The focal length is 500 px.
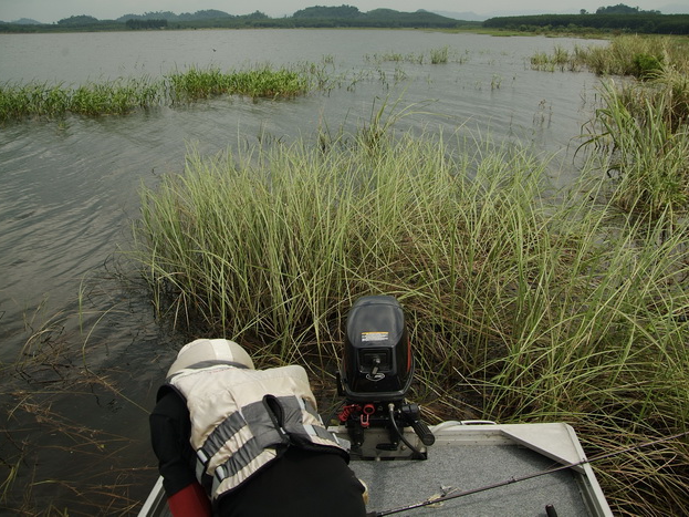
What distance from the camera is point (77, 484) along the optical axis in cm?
264

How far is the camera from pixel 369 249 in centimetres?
329

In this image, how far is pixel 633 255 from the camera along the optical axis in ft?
9.63

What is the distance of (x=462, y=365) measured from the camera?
10.0 feet

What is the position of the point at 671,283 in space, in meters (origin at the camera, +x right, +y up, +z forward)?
(2.40, -0.19, 3.58)

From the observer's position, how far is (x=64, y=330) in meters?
3.90

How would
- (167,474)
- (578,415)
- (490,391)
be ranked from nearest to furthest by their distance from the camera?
(167,474) → (578,415) → (490,391)

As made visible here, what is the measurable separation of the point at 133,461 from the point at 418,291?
1.90m

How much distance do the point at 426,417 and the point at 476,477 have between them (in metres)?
0.73

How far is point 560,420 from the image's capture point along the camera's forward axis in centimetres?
245

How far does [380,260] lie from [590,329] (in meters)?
1.32

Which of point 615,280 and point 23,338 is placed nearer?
point 615,280

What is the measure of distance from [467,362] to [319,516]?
6.13ft

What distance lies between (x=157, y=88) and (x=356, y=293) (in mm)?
11196

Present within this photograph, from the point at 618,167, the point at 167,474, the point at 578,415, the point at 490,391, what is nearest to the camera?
the point at 167,474

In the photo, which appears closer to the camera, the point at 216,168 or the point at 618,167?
the point at 216,168

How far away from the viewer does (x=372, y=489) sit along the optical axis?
2.01 m

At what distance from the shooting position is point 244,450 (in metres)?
1.39

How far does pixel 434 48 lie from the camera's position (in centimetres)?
2984

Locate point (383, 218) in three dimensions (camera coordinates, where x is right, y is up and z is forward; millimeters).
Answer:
(270, 276, 3447)

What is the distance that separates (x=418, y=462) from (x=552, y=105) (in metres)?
11.3

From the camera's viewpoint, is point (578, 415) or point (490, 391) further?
point (490, 391)

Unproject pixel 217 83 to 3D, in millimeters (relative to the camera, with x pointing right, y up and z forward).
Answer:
(-3337, 4593, 13177)
